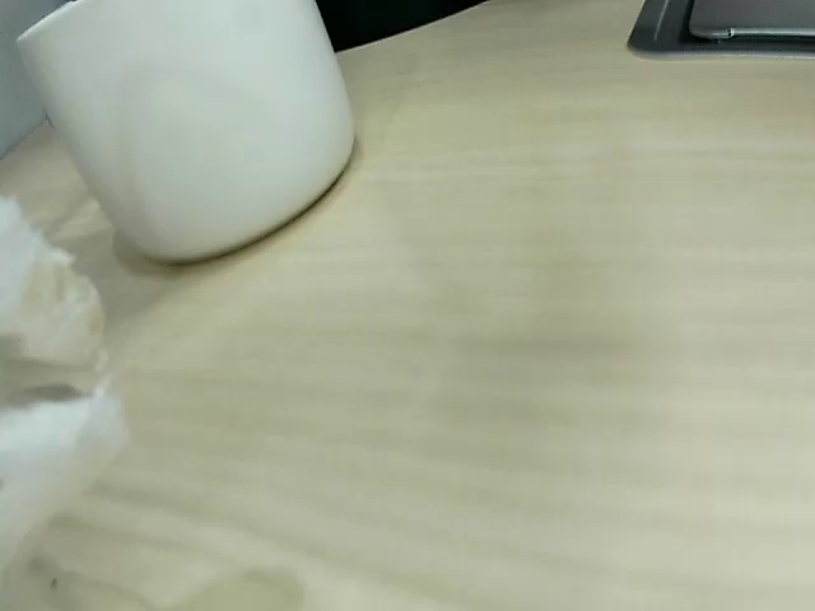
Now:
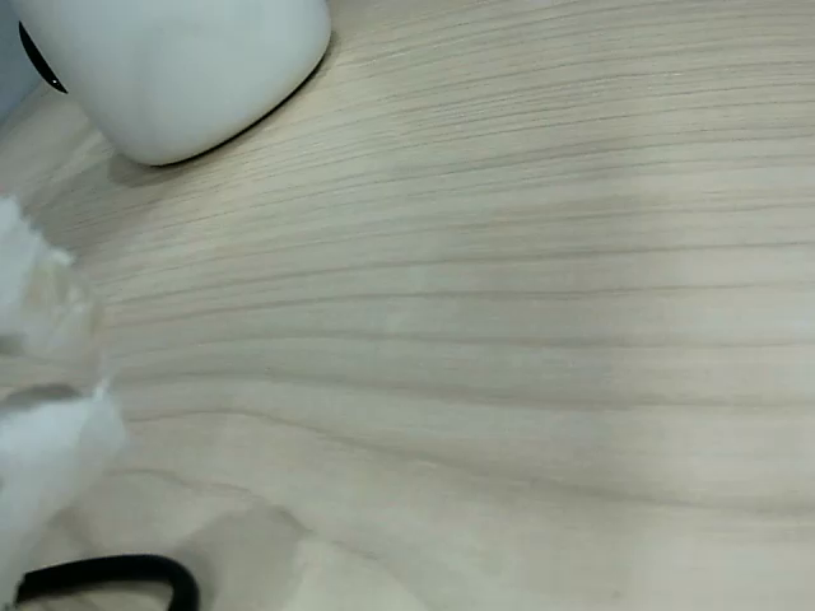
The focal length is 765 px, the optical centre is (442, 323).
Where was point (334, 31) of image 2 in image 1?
[357, 138]
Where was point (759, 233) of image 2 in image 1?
[765, 473]
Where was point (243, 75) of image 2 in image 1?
[258, 186]
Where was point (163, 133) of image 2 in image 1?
[170, 232]
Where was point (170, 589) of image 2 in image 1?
out of view
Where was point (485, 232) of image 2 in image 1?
[488, 423]
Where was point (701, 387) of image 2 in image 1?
out of view
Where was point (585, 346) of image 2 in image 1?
[571, 570]
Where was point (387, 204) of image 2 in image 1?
[391, 367]
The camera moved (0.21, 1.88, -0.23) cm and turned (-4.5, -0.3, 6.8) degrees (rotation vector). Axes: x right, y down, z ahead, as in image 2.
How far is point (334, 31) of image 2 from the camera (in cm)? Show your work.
In image 1: (357, 138)
Lens distortion: too large to triangulate
Estimated depth ≈ 18.6 cm
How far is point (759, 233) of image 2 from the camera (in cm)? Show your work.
In image 1: (765, 473)
Lens distortion: too large to triangulate
Estimated depth ≈ 9.0 cm
